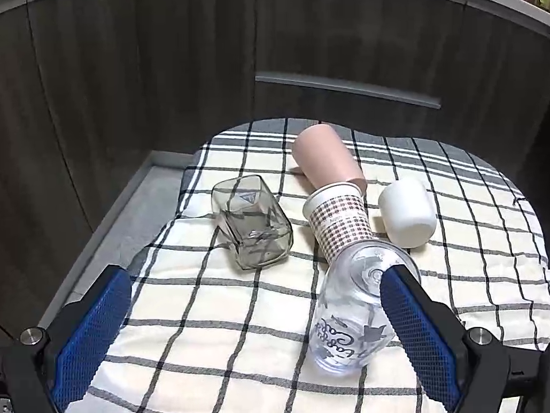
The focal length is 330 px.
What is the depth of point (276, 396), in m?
0.238
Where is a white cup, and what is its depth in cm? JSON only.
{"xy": [406, 204], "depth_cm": 36.0}
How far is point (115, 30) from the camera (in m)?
0.815
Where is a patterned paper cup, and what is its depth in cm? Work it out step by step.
Position in the image: (334, 212)
Edge pixels: (313, 231), (365, 207)
Apparent size = √((365 - 313)² + (231 - 207)²) = 57 px
True size ≈ 6.4 cm
Depth = focal length × true size / apparent size = 330 × 6.4 / 57 = 37.1 cm
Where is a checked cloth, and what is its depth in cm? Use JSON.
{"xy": [207, 407], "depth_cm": 22.7}
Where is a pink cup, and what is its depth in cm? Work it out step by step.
Position in the image: (319, 151)
Edge pixels: (309, 180), (349, 151)
Apparent size = √((349 - 309)² + (180 - 151)²) = 49 px
True size ≈ 6.9 cm
Depth = focal length × true size / apparent size = 330 × 6.9 / 49 = 46.5 cm
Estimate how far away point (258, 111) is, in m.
1.045
